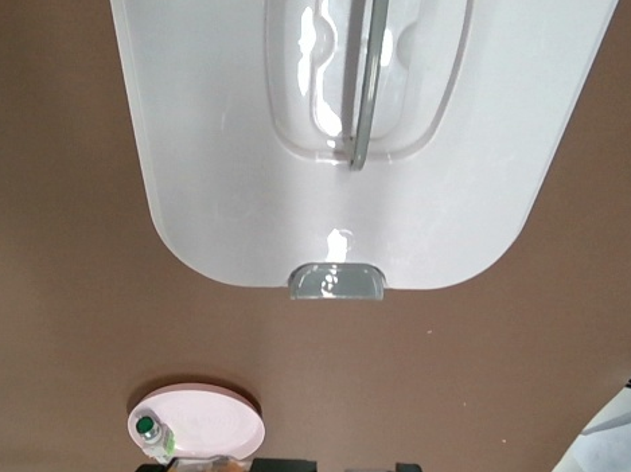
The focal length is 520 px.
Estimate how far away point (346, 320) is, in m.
0.599
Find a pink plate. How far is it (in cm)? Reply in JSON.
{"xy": [206, 422], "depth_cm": 71.1}
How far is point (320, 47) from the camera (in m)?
0.253
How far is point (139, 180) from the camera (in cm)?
46.4
